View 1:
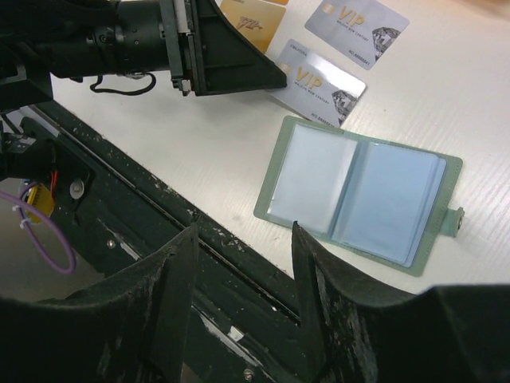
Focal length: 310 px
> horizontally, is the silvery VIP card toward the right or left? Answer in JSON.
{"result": "right"}
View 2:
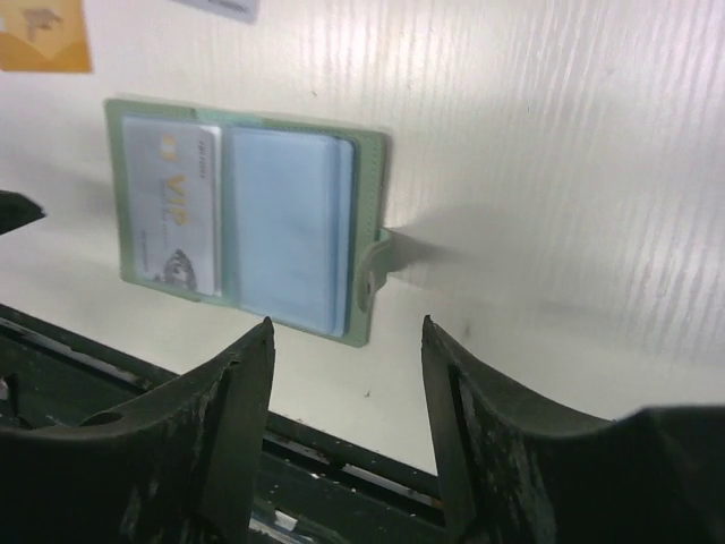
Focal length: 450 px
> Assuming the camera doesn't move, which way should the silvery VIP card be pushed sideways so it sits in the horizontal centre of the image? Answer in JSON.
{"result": "right"}
